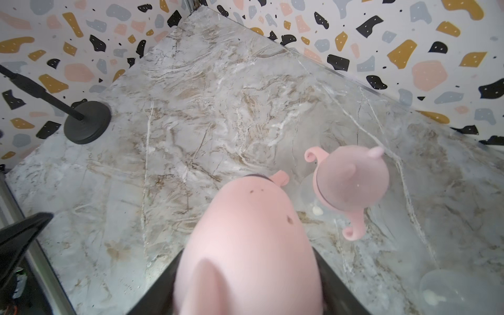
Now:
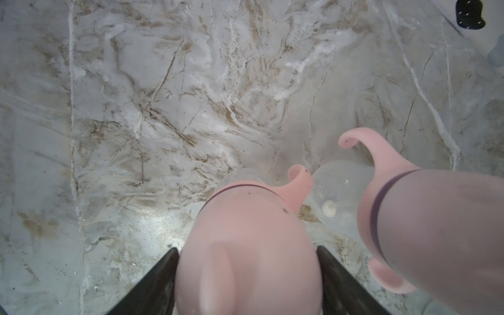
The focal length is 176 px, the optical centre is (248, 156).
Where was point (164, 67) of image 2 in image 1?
[200, 138]
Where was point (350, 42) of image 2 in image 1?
[308, 108]
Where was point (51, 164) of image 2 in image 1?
[130, 207]
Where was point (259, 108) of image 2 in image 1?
[259, 152]
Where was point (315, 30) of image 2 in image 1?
[286, 105]
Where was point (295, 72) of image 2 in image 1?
[278, 129]
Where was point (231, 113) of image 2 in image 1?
[242, 158]
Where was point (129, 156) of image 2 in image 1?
[179, 194]
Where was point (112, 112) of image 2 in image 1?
[169, 168]
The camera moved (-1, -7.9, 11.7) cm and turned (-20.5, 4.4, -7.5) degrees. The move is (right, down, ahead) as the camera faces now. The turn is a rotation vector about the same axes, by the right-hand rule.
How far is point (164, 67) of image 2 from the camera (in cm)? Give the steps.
In image 1: (200, 138)
Lens distortion: small, but non-square pixels can throw off triangulation
Estimated depth ≈ 24.4 cm
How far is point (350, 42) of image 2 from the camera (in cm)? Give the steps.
In image 1: (308, 108)
Lens distortion: small, but non-square pixels can throw off triangulation
Estimated depth ≈ 24.5 cm
